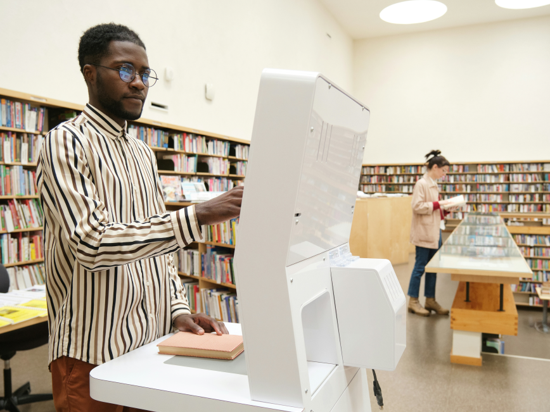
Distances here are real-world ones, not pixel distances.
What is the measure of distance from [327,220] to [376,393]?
554mm

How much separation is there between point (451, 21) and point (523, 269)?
9.27 meters

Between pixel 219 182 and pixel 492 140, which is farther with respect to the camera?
pixel 492 140

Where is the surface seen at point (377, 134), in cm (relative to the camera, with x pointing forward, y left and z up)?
(1138, -278, 193)

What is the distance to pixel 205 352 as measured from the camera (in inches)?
37.9

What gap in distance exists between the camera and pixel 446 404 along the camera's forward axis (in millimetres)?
2752

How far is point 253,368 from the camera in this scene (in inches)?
30.1

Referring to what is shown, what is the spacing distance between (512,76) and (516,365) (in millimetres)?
8833

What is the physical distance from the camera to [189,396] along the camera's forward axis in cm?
80

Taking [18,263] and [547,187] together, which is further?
[547,187]

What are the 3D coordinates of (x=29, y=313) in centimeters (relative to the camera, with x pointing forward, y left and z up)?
(209, 122, -54)

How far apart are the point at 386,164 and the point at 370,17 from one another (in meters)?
3.66

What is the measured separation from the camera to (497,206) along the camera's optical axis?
9.93 m

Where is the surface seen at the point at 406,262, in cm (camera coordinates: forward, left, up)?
(812, -253, -110)

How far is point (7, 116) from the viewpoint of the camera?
332cm

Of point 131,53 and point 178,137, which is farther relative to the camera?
point 178,137

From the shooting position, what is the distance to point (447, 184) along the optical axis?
10298 millimetres

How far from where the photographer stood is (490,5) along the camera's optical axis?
954cm

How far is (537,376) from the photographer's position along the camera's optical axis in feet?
10.5

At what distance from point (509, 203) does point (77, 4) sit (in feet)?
31.2

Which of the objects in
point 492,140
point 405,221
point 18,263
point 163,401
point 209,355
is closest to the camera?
point 163,401

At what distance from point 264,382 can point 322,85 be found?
53 centimetres

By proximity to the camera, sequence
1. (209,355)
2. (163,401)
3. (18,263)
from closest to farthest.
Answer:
1. (163,401)
2. (209,355)
3. (18,263)
